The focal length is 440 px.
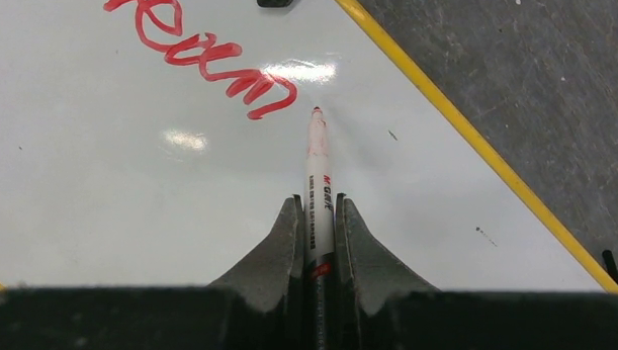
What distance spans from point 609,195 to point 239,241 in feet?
1.457

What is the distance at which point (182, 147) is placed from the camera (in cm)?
21.4

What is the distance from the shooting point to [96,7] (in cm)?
19.3

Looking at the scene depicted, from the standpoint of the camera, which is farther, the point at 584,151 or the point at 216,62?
the point at 584,151

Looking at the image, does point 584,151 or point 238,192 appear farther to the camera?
point 584,151

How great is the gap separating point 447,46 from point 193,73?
302 mm

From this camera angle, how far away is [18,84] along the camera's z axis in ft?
0.712

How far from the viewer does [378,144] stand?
19.4cm

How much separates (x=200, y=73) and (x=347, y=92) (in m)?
0.066

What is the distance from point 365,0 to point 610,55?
31.0cm

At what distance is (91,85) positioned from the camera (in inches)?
8.26

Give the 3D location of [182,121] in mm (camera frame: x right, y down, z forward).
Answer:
(-59, -25, 208)

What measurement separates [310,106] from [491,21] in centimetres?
33.1

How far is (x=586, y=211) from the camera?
46.2 centimetres

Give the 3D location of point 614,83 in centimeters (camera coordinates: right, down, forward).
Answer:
(35.2, -10.5, 48.1)

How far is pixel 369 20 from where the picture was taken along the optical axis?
174mm

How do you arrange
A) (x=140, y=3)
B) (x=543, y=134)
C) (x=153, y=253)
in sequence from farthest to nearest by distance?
(x=543, y=134)
(x=153, y=253)
(x=140, y=3)

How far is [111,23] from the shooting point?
0.639 ft

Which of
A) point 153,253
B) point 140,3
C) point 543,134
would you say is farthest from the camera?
point 543,134

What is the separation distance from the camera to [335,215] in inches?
4.74

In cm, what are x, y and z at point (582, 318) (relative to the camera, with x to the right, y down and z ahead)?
(2.0, 1.1, 3.2)

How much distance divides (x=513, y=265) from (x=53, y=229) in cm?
24.7

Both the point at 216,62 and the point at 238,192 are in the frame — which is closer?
the point at 216,62
